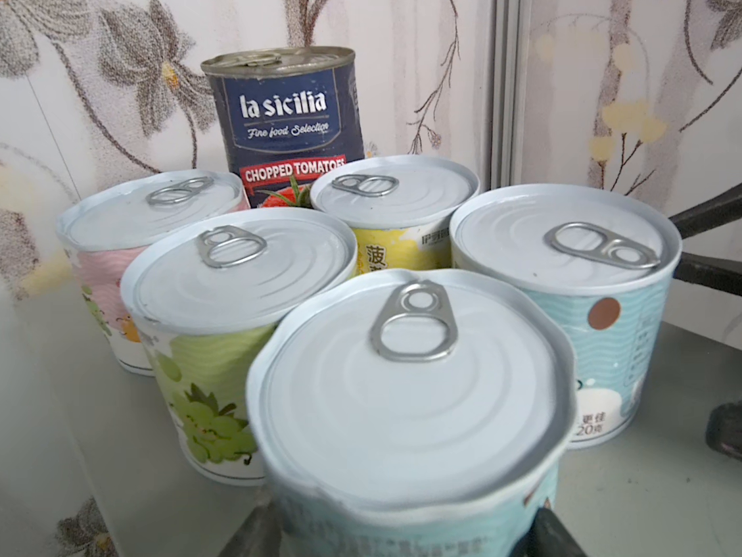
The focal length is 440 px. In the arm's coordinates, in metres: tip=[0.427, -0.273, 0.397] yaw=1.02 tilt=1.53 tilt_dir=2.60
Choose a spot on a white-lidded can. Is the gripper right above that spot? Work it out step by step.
White-lidded can: at (413, 410)
Spot straight below the gripper: (399, 522)
Error right in the image ≈ 0.004 m
Error up in the image ≈ 0.008 m
Image right, in the arm's axes = (cos(yaw), sin(yaw)) = (cos(1.02), sin(1.02)) = (0.523, 0.852)
Image up, in the arm's axes = (-sin(yaw), cos(yaw)) = (-0.852, 0.523)
Move = error right · image right + error up · image up = 0.004 · (0.523, 0.852) + 0.008 · (-0.852, 0.523) = (-0.005, 0.008) m
Target = tip + move = (0.427, -0.273) + (-0.005, 0.008) = (0.422, -0.265) m
Length of the move = √((-0.005)² + 0.008²) = 0.009 m
Lined up (within 0.02 m)? 0.009 < 0.02, so yes
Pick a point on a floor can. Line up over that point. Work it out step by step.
Floor can: at (215, 283)
Spot straight below the gripper: (399, 522)
Error right in the image ≈ -0.057 m
Error up in the image ≈ 0.061 m
Image right, in the arm's axes = (cos(yaw), sin(yaw)) = (cos(1.02), sin(1.02)) = (0.523, 0.852)
Image up, in the arm's axes = (-sin(yaw), cos(yaw)) = (-0.852, 0.523)
Move = error right · image right + error up · image up = -0.057 · (0.523, 0.852) + 0.061 · (-0.852, 0.523) = (-0.082, -0.017) m
Target = tip + move = (0.427, -0.273) + (-0.082, -0.017) = (0.345, -0.290) m
Length of the move = √((-0.082)² + (-0.017)²) = 0.084 m
Lined up to begin with (within 0.02 m)? 0.084 ≥ 0.02, so no
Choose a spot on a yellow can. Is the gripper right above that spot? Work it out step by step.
Yellow can: at (395, 198)
Spot straight below the gripper: (399, 522)
Error right in the image ≈ 0.000 m
Error up in the image ≈ 0.120 m
Image right, in the arm's axes = (cos(yaw), sin(yaw)) = (cos(1.02), sin(1.02)) = (0.523, 0.852)
Image up, in the arm's axes = (-sin(yaw), cos(yaw)) = (-0.852, 0.523)
Move = error right · image right + error up · image up = 0.000 · (0.523, 0.852) + 0.120 · (-0.852, 0.523) = (-0.102, 0.063) m
Target = tip + move = (0.427, -0.273) + (-0.102, 0.063) = (0.325, -0.210) m
Length of the move = √((-0.102)² + 0.063²) = 0.120 m
Lined up (within 0.02 m)? 0.120 ≥ 0.02, so no
